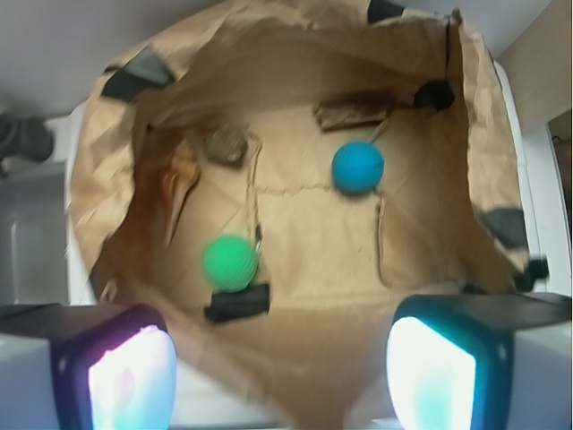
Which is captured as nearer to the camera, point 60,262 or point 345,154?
point 345,154

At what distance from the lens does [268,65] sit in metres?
0.234

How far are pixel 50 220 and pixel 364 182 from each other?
311mm

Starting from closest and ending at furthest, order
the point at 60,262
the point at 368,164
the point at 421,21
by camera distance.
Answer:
the point at 421,21 → the point at 368,164 → the point at 60,262

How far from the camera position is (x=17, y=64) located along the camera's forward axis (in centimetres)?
22.3

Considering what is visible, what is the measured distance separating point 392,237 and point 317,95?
0.462ft

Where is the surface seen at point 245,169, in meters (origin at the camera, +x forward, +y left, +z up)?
(0.265, 0.024, 0.044)

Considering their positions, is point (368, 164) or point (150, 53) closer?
point (150, 53)

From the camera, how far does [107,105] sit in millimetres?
155

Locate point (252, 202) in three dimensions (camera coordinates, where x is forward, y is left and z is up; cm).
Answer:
(26.0, 1.8, 1.5)

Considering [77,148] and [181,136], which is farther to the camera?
[181,136]

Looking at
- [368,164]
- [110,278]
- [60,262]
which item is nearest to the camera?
[110,278]

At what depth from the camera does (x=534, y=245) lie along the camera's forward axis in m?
0.249

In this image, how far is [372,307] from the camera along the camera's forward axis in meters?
0.241

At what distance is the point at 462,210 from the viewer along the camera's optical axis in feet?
0.768

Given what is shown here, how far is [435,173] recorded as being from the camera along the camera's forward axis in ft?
0.821

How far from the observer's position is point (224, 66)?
8.95 inches

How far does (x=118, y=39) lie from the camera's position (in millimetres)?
215

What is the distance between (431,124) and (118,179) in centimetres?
24.5

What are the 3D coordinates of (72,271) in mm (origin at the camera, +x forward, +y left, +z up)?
(267, 187, -49)

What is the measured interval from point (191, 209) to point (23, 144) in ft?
0.589

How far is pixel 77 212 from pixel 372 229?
215 mm

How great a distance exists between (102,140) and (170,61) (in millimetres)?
61
